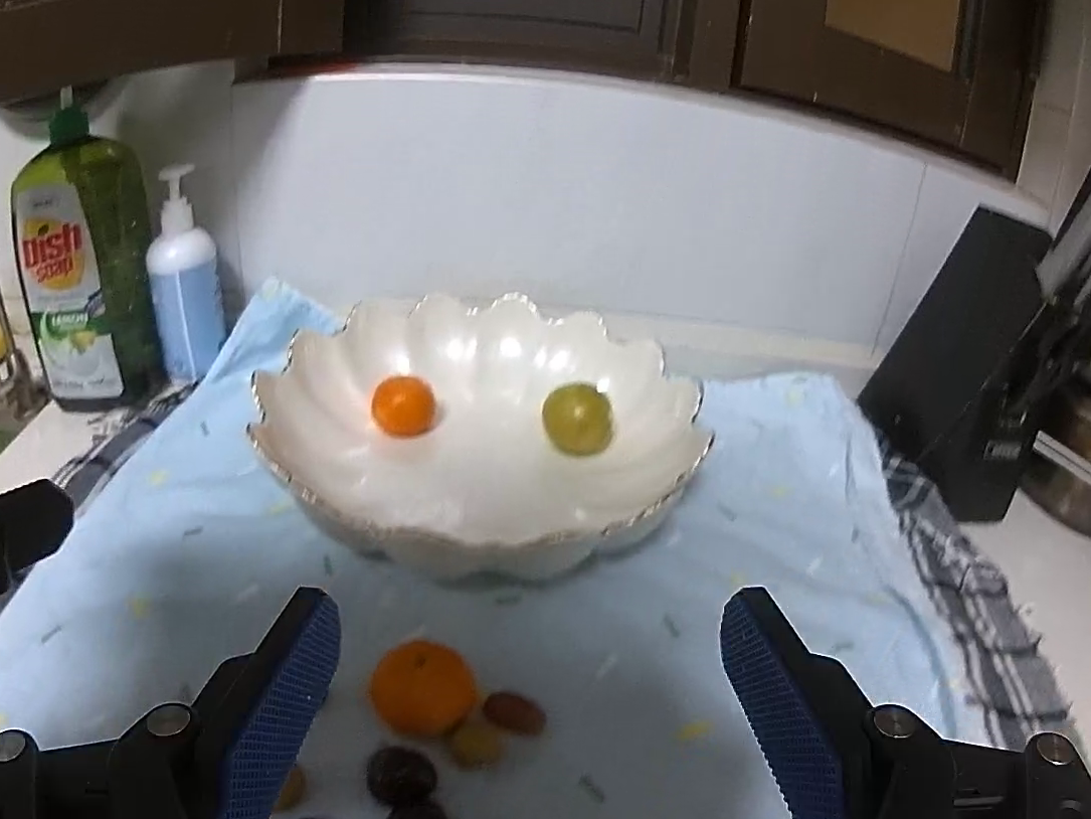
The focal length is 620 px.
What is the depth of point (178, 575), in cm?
30.3
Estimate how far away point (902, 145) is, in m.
0.457
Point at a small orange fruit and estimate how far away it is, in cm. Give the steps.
Pixel: (404, 404)
Opposite edges: (369, 406), (437, 406)
Size in the image = 437 - 369 = 68 px
True size: about 4.8 cm
Distance = focal length * true size / size in the image = 620 * 4.8 / 68 = 43.8 cm
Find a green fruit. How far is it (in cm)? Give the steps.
Pixel: (578, 418)
Opposite edges: (578, 381), (578, 457)
Size in the image = 457 - 381 = 76 px
True size: about 5.0 cm
Distance = focal length * true size / size in the image = 620 * 5.0 / 76 = 40.8 cm
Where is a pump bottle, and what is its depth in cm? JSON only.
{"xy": [184, 290], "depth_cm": 41.9}
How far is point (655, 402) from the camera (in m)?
0.418
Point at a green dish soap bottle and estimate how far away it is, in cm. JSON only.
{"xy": [80, 263], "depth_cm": 36.1}
